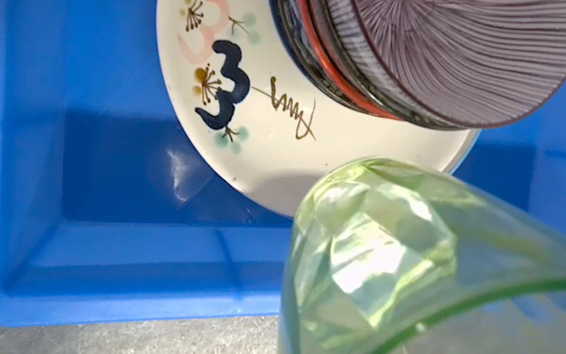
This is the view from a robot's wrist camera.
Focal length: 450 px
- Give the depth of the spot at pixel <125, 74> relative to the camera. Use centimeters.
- From the viewpoint of this photo, the spot at pixel <125, 74> is 26.2 cm away.
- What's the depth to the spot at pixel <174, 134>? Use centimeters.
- The picture puts the spot at pixel <174, 134> at a depth of 27.5 cm.
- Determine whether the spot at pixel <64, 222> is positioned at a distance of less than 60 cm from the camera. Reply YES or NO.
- YES.
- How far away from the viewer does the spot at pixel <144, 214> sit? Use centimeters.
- As far as I can tell, the spot at pixel <144, 214> is 27.8 cm from the camera.
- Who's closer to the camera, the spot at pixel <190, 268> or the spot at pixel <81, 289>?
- Between the spot at pixel <190, 268> and the spot at pixel <81, 289>, the one closer to the camera is the spot at pixel <81, 289>.
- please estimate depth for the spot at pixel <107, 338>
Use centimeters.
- In camera coordinates, the spot at pixel <107, 338> has a depth of 29.3 cm.
